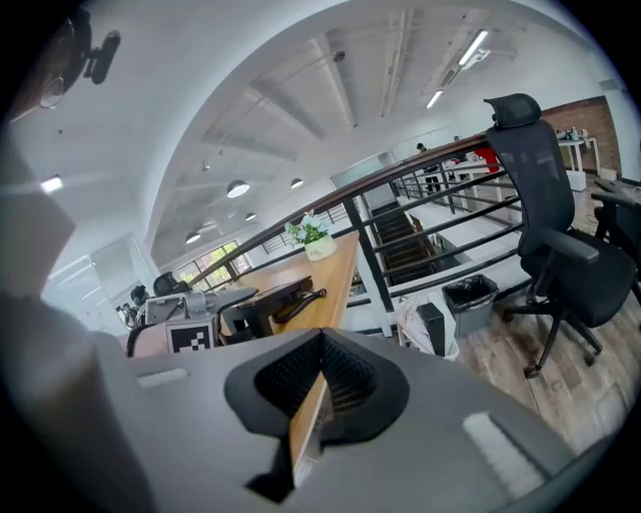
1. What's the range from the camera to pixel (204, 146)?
Roughly 237.2 centimeters.
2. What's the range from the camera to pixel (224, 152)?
Roughly 296.8 centimeters.
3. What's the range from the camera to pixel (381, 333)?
Roughly 96.3 centimeters.
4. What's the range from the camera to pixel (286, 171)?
Roughly 600.3 centimeters.
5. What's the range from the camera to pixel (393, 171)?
Roughly 67.6 centimeters.
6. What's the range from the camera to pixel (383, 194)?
Roughly 578.9 centimeters.
